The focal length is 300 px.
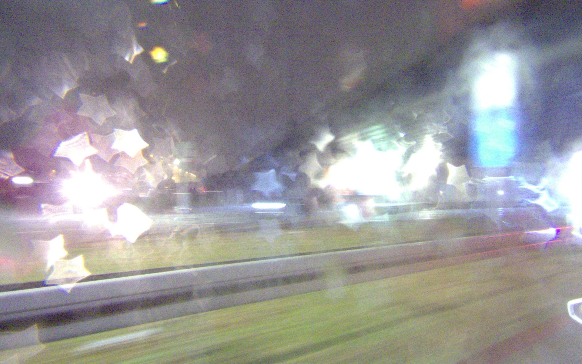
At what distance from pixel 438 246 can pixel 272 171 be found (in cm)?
6398

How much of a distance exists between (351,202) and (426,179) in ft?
67.3

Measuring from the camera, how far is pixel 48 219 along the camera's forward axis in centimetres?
1025

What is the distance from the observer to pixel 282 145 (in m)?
38.0

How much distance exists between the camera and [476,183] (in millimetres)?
35878

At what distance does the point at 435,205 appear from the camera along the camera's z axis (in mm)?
12392

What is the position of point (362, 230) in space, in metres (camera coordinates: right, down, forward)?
(2.06, 1.31, 8.86)

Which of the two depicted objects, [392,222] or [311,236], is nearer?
[311,236]

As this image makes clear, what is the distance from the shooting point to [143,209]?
14.7m

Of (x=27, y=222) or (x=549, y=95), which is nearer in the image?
(x=549, y=95)

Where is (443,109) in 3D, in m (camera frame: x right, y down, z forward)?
(2.81, -1.35, 5.58)

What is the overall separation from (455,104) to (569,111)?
46.4 feet

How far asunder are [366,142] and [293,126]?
258 inches

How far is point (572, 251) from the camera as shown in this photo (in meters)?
6.28

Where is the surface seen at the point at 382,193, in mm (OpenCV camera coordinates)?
(9052, 919, 30071)

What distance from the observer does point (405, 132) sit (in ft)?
69.3

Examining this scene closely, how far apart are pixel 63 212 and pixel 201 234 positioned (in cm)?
854

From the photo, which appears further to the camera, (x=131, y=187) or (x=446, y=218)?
(x=131, y=187)

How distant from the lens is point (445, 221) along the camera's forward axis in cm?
1101

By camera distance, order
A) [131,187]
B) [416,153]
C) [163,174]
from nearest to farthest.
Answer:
[416,153] < [163,174] < [131,187]

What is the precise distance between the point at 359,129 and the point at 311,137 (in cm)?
831

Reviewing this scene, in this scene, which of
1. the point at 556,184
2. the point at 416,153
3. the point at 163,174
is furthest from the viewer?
the point at 163,174

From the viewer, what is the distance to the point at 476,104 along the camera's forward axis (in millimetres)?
5268
